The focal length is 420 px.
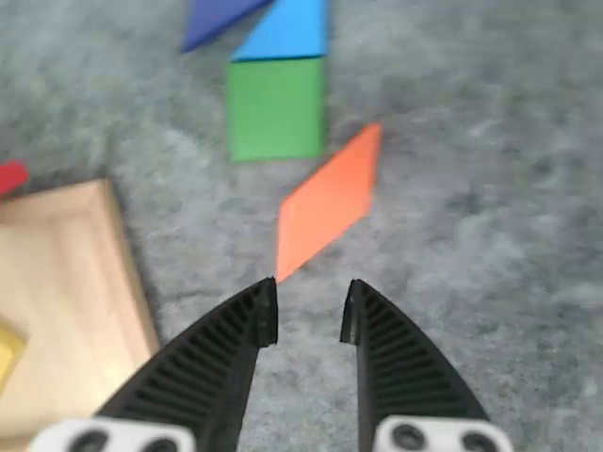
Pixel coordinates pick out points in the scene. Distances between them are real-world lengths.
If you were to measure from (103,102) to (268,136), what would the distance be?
71mm

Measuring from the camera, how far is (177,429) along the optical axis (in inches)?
2.88

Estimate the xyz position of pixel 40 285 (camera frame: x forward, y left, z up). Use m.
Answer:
(0.193, 0.122, -0.027)

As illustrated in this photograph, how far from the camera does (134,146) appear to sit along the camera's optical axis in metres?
0.177

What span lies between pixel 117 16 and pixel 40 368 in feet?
0.536

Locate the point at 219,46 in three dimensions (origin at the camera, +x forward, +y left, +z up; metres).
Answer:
(0.166, 0.035, 0.070)

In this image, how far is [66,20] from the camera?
16.7cm

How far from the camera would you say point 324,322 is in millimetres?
193

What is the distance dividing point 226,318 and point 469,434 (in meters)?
0.063

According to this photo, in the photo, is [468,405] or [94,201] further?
[94,201]

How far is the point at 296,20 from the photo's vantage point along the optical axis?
156 mm

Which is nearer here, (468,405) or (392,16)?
(468,405)

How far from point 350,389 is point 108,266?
0.122 meters

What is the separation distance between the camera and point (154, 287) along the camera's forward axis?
19.3cm

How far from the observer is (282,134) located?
16.5 centimetres

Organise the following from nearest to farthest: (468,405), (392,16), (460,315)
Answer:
(468,405)
(392,16)
(460,315)

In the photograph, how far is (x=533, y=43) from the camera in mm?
161

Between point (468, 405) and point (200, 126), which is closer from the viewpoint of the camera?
point (468, 405)

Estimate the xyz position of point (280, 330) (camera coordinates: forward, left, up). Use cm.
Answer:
(19.5, 1.4, -4.8)

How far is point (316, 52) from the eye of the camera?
0.520ft

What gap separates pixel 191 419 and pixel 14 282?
0.525 feet

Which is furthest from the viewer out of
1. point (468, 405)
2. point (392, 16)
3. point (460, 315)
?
point (460, 315)

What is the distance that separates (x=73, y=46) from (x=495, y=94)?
16.8 centimetres
